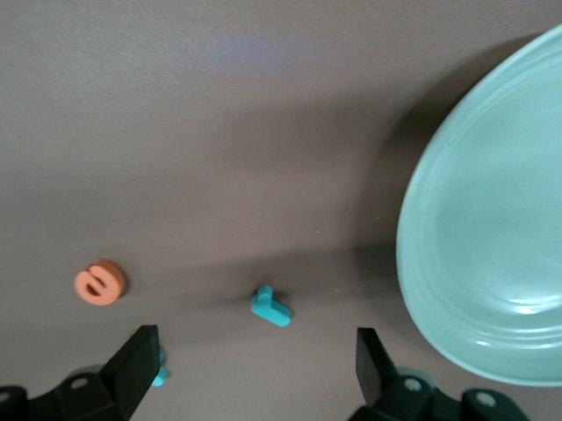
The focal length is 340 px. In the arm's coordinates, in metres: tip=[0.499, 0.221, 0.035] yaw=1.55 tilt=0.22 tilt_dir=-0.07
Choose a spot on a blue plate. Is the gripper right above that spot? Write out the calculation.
Blue plate: pixel (479, 252)
Where the gripper would land: (264, 293)
Error right in the picture: about 0.122 m
Error up in the picture: about 0.026 m
Picture right, in the arm's axes = (cos(yaw), sin(yaw)) = (cos(1.55), sin(1.55)) = (0.021, 1.000)
Picture up, in the arm's axes = (-sin(yaw), cos(yaw)) = (-1.000, 0.021)
Move = error right * picture right + error up * picture up = 0.122 * (0.021, 1.000) + 0.026 * (-1.000, 0.021) = (-0.023, 0.123) m
New position = tip + move = (0.499, 0.221) + (-0.023, 0.123) = (0.476, 0.344) m
Distance to move = sqrt((-0.023)^2 + 0.123^2) = 0.125 m
Lined up (within 0.02 m)? 0.125 >= 0.02, so no
